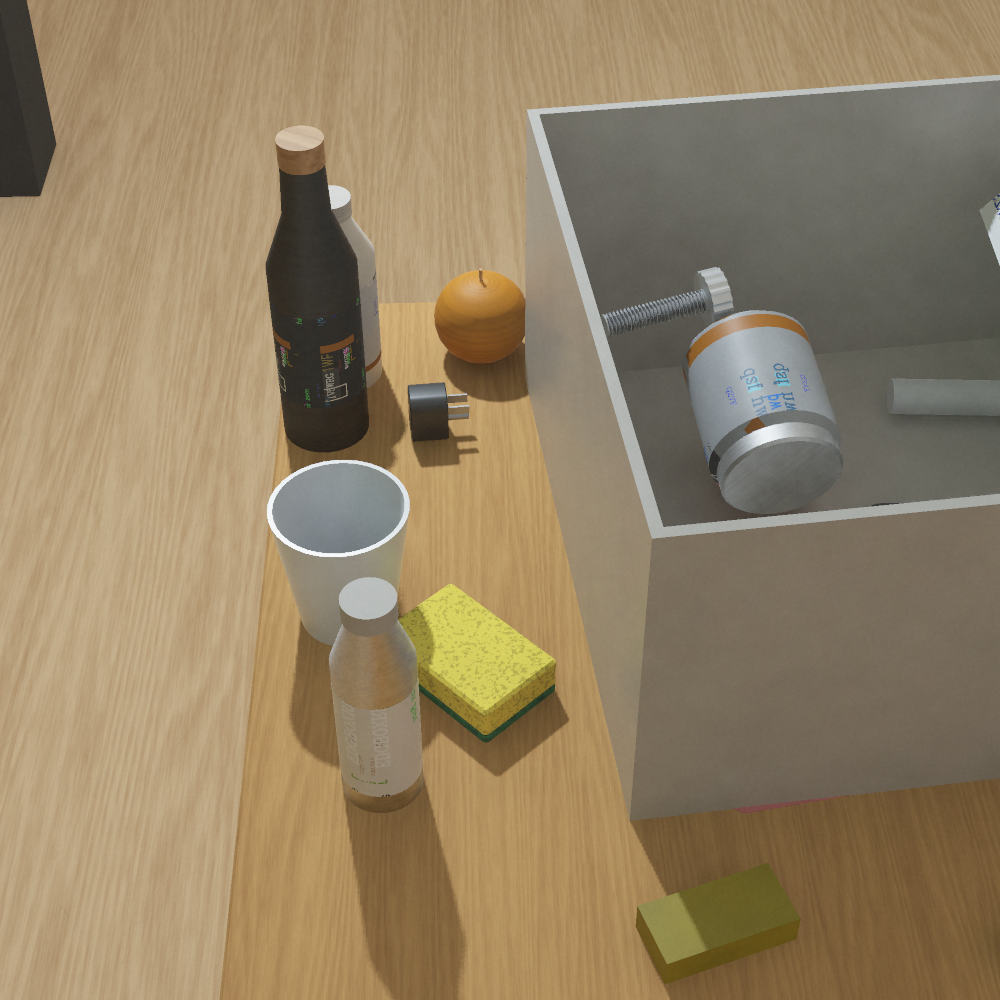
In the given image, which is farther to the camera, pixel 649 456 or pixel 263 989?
pixel 649 456

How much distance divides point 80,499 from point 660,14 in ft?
5.924

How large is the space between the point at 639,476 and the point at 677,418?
37.6 centimetres

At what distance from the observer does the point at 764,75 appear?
344.2 cm

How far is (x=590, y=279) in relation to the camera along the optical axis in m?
1.181

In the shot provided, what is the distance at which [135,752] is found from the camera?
85.45 inches

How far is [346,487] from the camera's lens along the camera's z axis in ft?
3.432

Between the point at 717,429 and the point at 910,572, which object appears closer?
the point at 910,572

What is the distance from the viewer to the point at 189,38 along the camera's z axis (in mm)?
3567

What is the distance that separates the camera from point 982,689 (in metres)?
0.913

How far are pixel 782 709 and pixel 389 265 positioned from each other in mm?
2149

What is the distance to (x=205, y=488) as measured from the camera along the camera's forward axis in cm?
253.7

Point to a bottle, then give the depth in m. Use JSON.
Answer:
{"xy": [376, 700], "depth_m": 0.889}

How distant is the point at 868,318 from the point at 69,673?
1.381 meters

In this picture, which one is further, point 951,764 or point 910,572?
point 951,764

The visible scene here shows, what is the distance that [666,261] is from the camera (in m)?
1.179

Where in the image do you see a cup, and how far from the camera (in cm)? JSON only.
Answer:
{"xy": [337, 524], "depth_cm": 106.1}

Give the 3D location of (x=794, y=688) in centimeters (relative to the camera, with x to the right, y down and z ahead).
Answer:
(15.4, 9.9, 89.1)

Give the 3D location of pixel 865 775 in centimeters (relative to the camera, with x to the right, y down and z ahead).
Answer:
(20.5, 15.4, 95.1)
